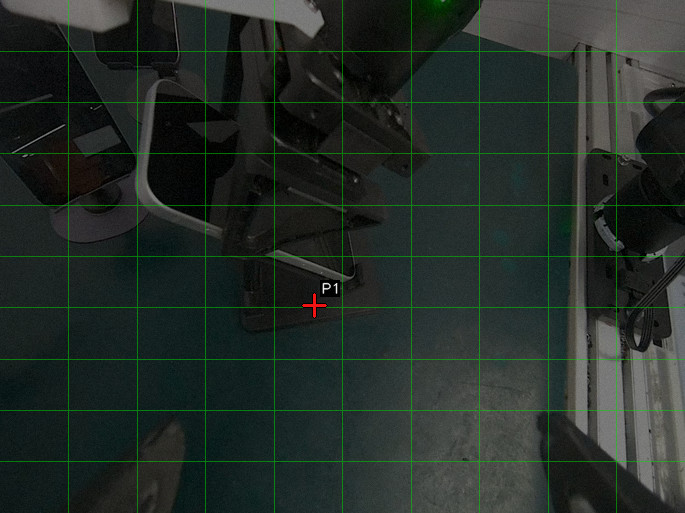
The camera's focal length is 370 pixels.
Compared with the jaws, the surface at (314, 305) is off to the left.
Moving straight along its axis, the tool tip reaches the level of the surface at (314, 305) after 18.2 cm.
